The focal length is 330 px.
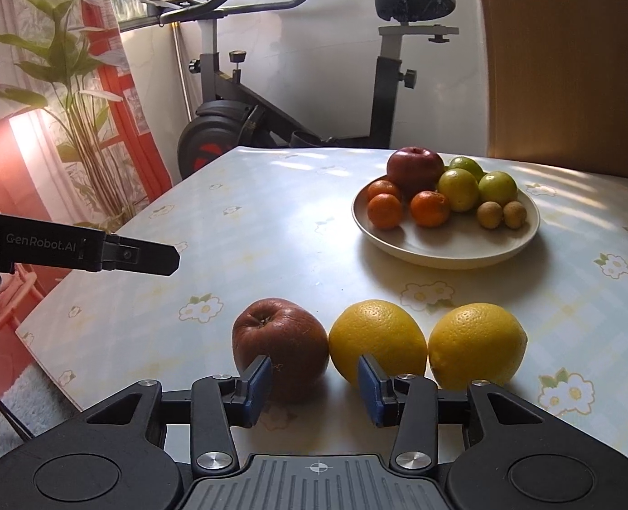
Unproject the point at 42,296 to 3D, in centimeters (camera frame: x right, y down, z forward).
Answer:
(-64.6, 8.3, 61.0)

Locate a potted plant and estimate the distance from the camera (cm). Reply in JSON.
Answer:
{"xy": [72, 79], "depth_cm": 60.2}

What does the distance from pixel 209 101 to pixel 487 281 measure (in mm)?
1086

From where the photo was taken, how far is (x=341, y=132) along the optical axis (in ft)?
4.06

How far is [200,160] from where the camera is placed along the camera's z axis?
3.939ft

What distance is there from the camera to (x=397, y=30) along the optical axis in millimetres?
698

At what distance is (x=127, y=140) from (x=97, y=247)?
846mm

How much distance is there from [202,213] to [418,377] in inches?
17.25

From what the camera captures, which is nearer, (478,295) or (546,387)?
(546,387)

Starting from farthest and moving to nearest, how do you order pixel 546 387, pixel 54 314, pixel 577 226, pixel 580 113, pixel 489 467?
pixel 580 113 → pixel 54 314 → pixel 577 226 → pixel 546 387 → pixel 489 467

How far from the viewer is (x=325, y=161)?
55.3 cm

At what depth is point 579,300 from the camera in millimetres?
220

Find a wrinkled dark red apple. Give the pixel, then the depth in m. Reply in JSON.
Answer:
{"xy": [281, 351], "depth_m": 0.162}

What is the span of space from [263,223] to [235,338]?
0.806 ft

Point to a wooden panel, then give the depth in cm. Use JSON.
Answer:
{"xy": [566, 65], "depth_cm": 35.6}

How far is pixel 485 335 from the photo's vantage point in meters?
0.16

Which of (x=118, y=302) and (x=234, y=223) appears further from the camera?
(x=234, y=223)

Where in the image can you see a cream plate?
[444, 251]

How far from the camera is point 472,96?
95.7 cm

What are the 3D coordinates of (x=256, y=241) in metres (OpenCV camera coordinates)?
(-0.065, -0.016, 0.380)

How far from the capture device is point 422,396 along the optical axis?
0.269 feet
